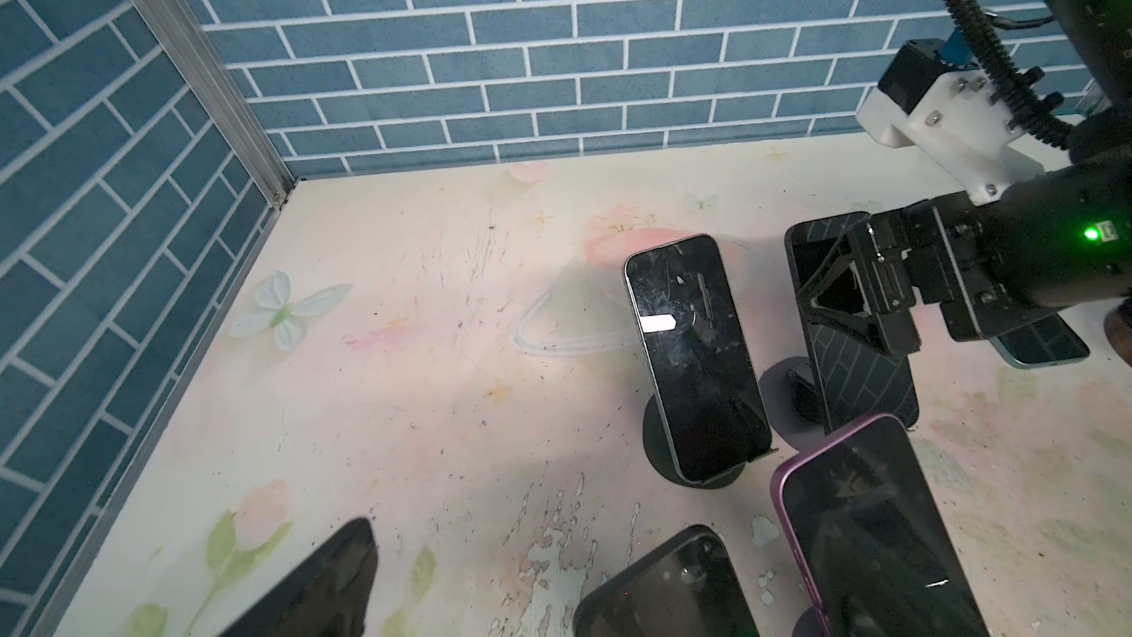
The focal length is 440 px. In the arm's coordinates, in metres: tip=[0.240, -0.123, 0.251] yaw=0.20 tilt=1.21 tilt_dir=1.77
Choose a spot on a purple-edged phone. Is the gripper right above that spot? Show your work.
Purple-edged phone: at (870, 492)
Where the gripper would land: (588, 620)
Gap right in the image ≈ 0.128 m
Gap up in the image ≈ 0.040 m
Image right, in the arm's axes = (cos(yaw), sin(yaw)) = (cos(0.20), sin(0.20)) = (0.980, 0.199)
Image up, in the arm's axes = (-sin(yaw), cos(yaw)) = (-0.199, 0.980)
Move = gap right × image right + gap up × image up = 0.128 × (0.980, 0.199) + 0.040 × (-0.199, 0.980) = (0.117, 0.065) m
New position = tip + move = (0.240, -0.123) + (0.117, 0.065) = (0.357, -0.058) m
Distance to move = √(0.117² + 0.065²) = 0.134 m
Lined up (within 0.02 m)? 0.134 ≥ 0.02, so no
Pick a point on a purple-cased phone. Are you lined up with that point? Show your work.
Purple-cased phone: at (861, 423)
Where the gripper would land: (588, 620)
Gap right in the image ≈ 0.126 m
Gap up in the image ≈ 0.064 m
Image right, in the arm's axes = (cos(yaw), sin(yaw)) = (cos(0.20), sin(0.20)) = (0.980, 0.199)
Image up, in the arm's axes = (-sin(yaw), cos(yaw)) = (-0.199, 0.980)
Move = gap right × image right + gap up × image up = 0.126 × (0.980, 0.199) + 0.064 × (-0.199, 0.980) = (0.111, 0.088) m
New position = tip + move = (0.240, -0.123) + (0.111, 0.088) = (0.351, -0.035) m
Distance to move = √(0.111² + 0.088²) = 0.142 m
Lined up (within 0.02 m)? 0.142 ≥ 0.02, so no
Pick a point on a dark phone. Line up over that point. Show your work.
Dark phone: at (676, 277)
Where the gripper would land: (588, 620)
Gap right in the image ≈ 0.061 m
Gap up in the image ≈ 0.177 m
Image right, in the arm's axes = (cos(yaw), sin(yaw)) = (cos(0.20), sin(0.20)) = (0.980, 0.199)
Image up, in the arm's axes = (-sin(yaw), cos(yaw)) = (-0.199, 0.980)
Move = gap right × image right + gap up × image up = 0.061 × (0.980, 0.199) + 0.177 × (-0.199, 0.980) = (0.025, 0.186) m
New position = tip + move = (0.240, -0.123) + (0.025, 0.186) = (0.265, 0.063) m
Distance to move = √(0.025² + 0.186²) = 0.188 m
Lined up to begin with (within 0.02 m)? 0.188 ≥ 0.02, so no
